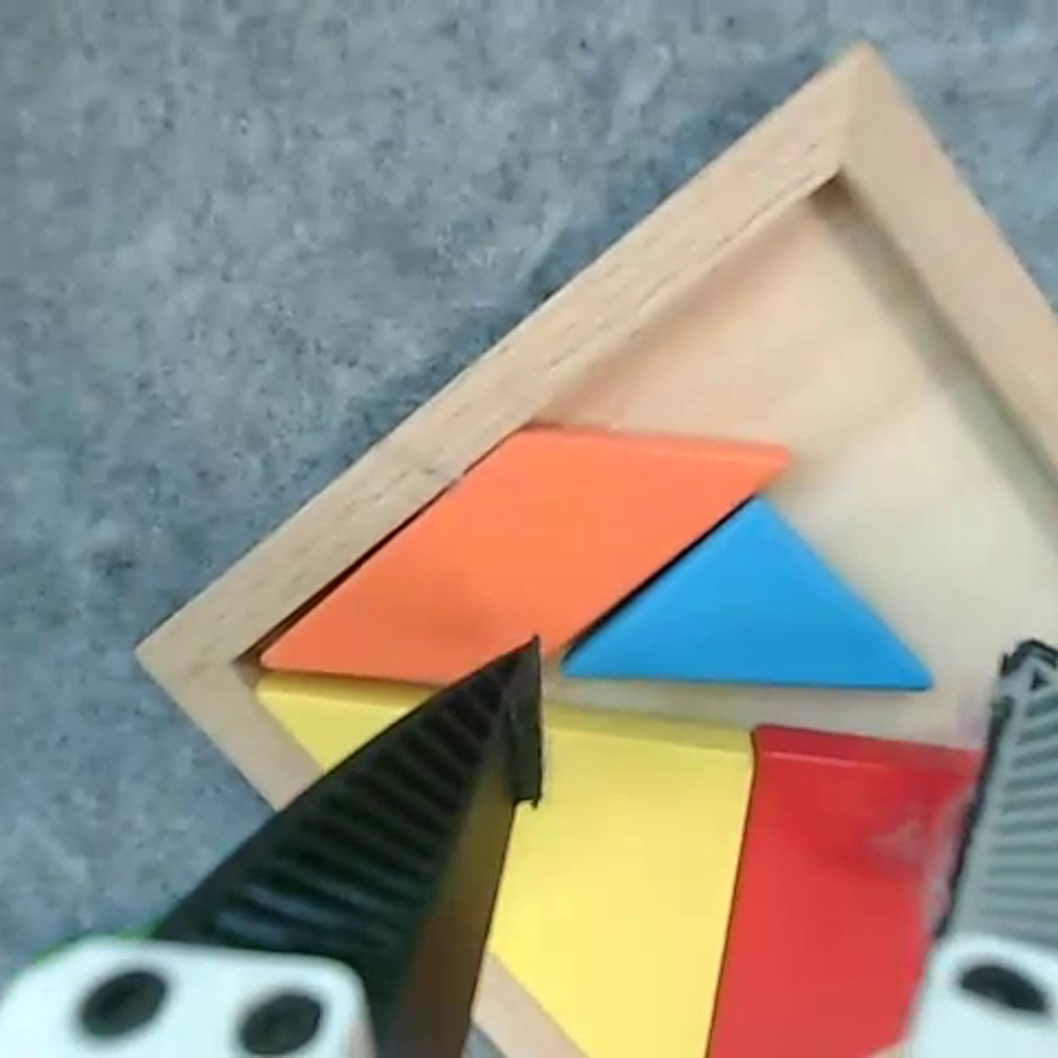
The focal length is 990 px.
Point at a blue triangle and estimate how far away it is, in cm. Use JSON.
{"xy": [750, 618], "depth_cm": 12.7}
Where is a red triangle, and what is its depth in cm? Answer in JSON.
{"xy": [838, 882], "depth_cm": 13.5}
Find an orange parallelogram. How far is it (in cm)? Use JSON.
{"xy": [516, 552], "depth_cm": 12.7}
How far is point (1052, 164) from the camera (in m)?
0.119
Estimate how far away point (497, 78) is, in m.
0.122
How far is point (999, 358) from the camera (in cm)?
12.1
